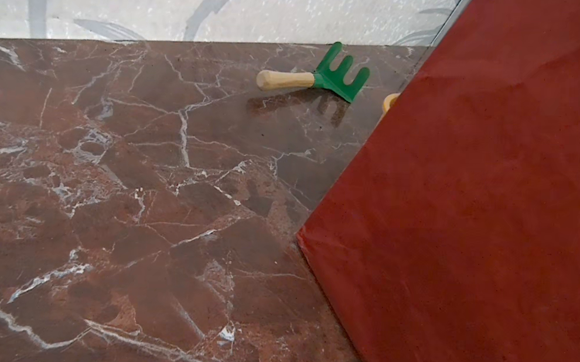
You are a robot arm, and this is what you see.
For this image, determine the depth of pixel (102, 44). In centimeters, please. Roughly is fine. The depth is 43 centimeters.
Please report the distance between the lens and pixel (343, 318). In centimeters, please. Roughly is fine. It's 30 centimeters away.
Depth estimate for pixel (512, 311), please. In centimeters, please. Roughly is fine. Its depth is about 22 centimeters.
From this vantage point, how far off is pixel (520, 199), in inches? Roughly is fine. Looks like 9 inches.
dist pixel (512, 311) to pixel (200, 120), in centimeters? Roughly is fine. My estimate is 29 centimeters.
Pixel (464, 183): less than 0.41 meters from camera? yes
